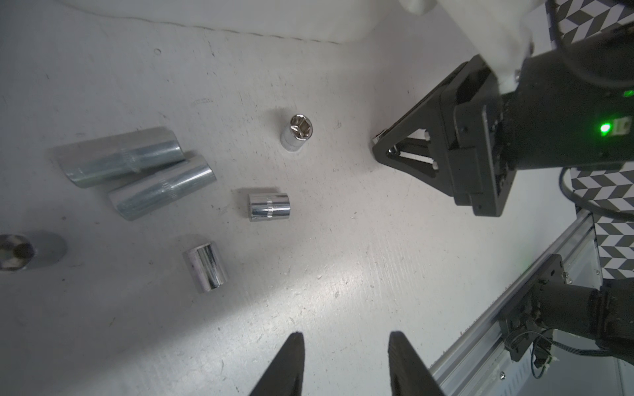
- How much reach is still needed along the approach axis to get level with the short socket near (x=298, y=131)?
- Close to 9.4 cm.
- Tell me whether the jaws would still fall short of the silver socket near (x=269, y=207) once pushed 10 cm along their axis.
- nope
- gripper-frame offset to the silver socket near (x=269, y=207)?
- You'd move 4.0 cm to the left, 2.3 cm up and 6.8 cm forward.
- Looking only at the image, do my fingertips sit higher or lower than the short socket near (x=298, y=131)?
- In the image, the fingertips appear lower than the short socket near (x=298, y=131).
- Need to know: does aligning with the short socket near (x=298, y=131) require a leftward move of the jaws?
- yep
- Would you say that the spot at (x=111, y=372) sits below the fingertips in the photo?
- Yep.
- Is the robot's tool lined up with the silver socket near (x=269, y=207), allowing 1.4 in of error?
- nope
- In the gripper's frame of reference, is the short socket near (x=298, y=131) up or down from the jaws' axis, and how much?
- For the arm to point straight at the short socket near (x=298, y=131), its up/down shift in the gripper's own frame is 6.4 cm up.
